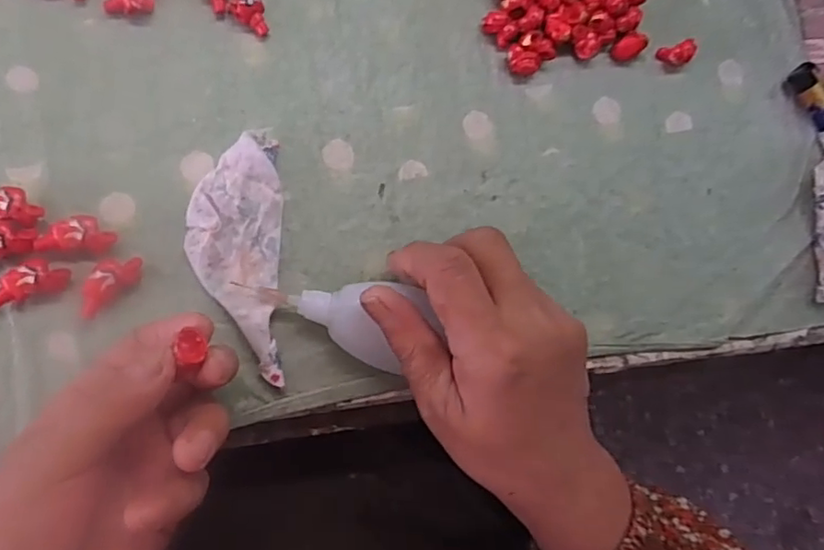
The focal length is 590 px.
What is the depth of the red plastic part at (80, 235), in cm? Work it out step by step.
Edges: (34, 240), (117, 238)
Actual span ≈ 4.2 cm
Span in pixels = √((117 − 34)² + (240 − 238)²) = 83 px
Distance from the camera = focal length × actual span ÷ span in pixels = 590 × 4.2 ÷ 83 = 29.9 cm
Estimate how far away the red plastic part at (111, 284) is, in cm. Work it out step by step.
Edges: (81, 308), (143, 262)
Actual span ≈ 3.9 cm
Span in pixels = √((143 − 81)² + (308 − 262)²) = 77 px
Distance from the camera = focal length × actual span ÷ span in pixels = 590 × 3.9 ÷ 77 = 29.9 cm
